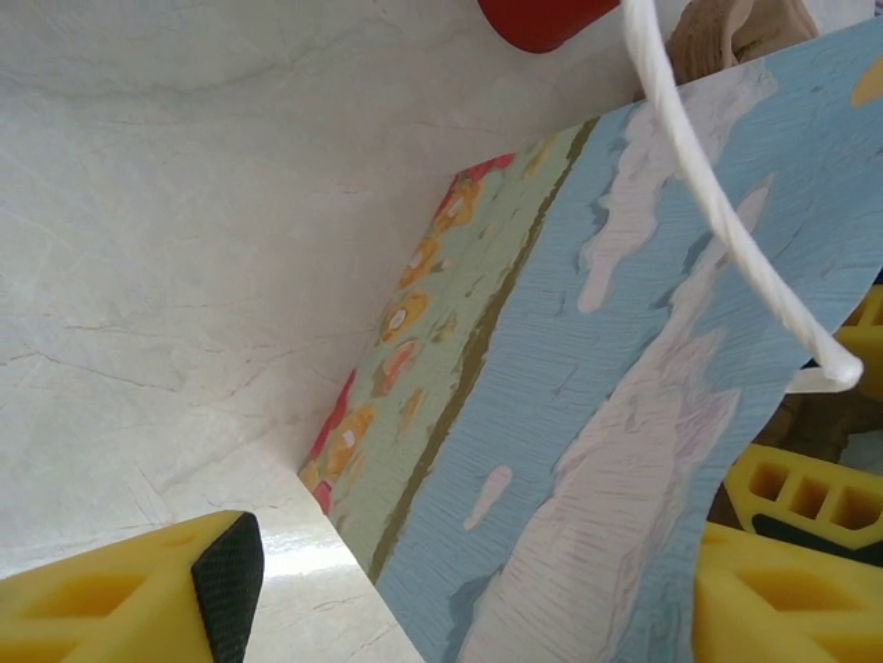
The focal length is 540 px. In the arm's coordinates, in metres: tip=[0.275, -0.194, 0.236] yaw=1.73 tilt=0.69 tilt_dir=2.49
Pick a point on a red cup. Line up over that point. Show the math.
Red cup: at (534, 26)
Where the gripper would land: (220, 401)
Offset right in the image ≈ 0.182 m
Offset up in the image ≈ 0.228 m
Image right, in the arm's axes = (cos(yaw), sin(yaw)) = (cos(1.73), sin(1.73)) = (-0.159, 0.987)
Image up, in the arm's axes = (-sin(yaw), cos(yaw)) = (-0.987, -0.159)
Move = offset right · image right + offset up · image up = 0.182 · (-0.159, 0.987) + 0.228 · (-0.987, -0.159) = (-0.254, 0.143) m
Target = tip + move = (0.275, -0.194) + (-0.254, 0.143) = (0.021, -0.051) m
Distance to move = √((-0.254)² + 0.143²) = 0.291 m
Lined up already (within 0.02 m)? 0.291 ≥ 0.02, so no
